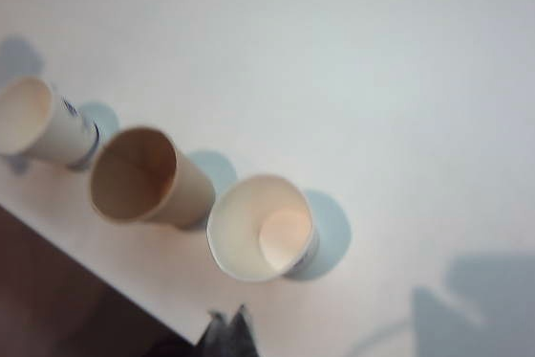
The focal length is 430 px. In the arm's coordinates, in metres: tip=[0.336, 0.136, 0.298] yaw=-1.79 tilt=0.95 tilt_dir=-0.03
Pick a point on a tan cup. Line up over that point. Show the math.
Tan cup: at (144, 179)
Spot straight below the gripper: (353, 318)
Offset right in the picture ≈ -0.172 m
Offset up in the picture ≈ 0.111 m
Picture right, in the arm's axes = (cos(yaw), sin(yaw)) = (cos(-1.79), sin(-1.79)) = (-0.217, -0.976)
Picture up, in the arm's axes = (-sin(yaw), cos(yaw)) = (0.976, -0.217)
Move = offset right × picture right + offset up × picture up = -0.172 × (-0.217, -0.976) + 0.111 × (0.976, -0.217) = (0.146, 0.144) m
Target = tip + move = (0.336, 0.136) + (0.146, 0.144) = (0.482, 0.280) m
Distance to move = √(0.146² + 0.144²) = 0.205 m
Already lined up (within 0.02 m)? 0.205 ≥ 0.02, so no
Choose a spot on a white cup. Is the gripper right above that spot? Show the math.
White cup: at (263, 238)
Spot straight below the gripper: (353, 318)
Offset right in the picture ≈ -0.073 m
Offset up in the picture ≈ 0.063 m
Picture right, in the arm's axes = (cos(yaw), sin(yaw)) = (cos(-1.79), sin(-1.79)) = (-0.217, -0.976)
Picture up, in the arm's axes = (-sin(yaw), cos(yaw)) = (0.976, -0.217)
Move = offset right × picture right + offset up × picture up = -0.073 × (-0.217, -0.976) + 0.063 × (0.976, -0.217) = (0.077, 0.058) m
Target = tip + move = (0.336, 0.136) + (0.077, 0.058) = (0.413, 0.194) m
Distance to move = √(0.077² + 0.058²) = 0.096 m
Lined up (within 0.02 m)? 0.096 ≥ 0.02, so no
